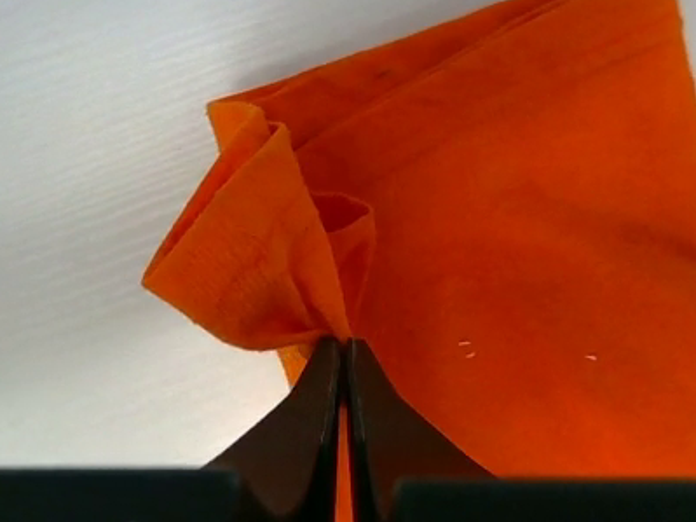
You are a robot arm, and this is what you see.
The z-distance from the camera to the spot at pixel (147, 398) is 242 mm.
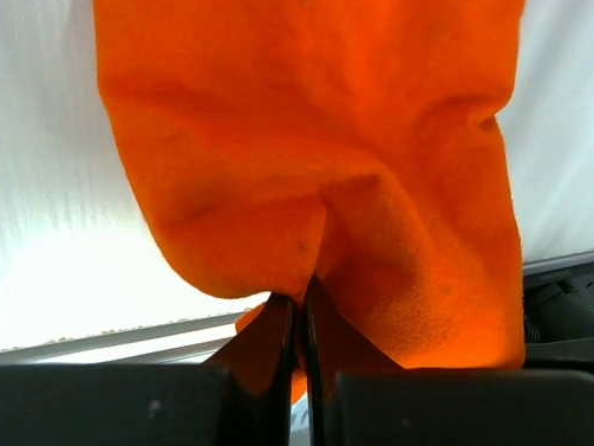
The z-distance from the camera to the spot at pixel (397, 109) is 157 mm.
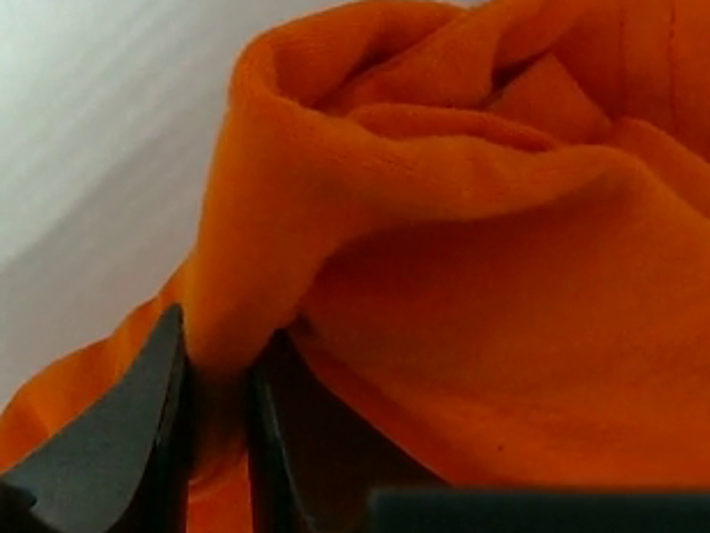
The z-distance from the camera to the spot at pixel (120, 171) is 176 mm.
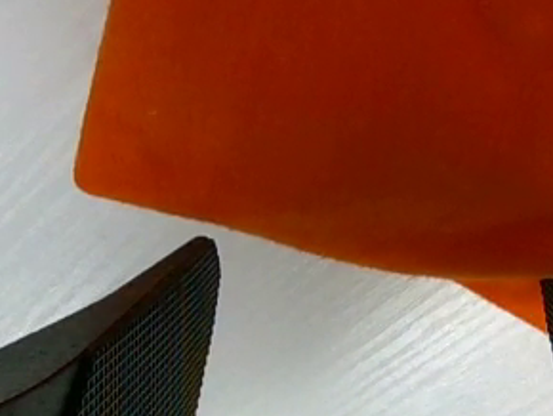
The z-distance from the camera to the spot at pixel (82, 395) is 90 mm.
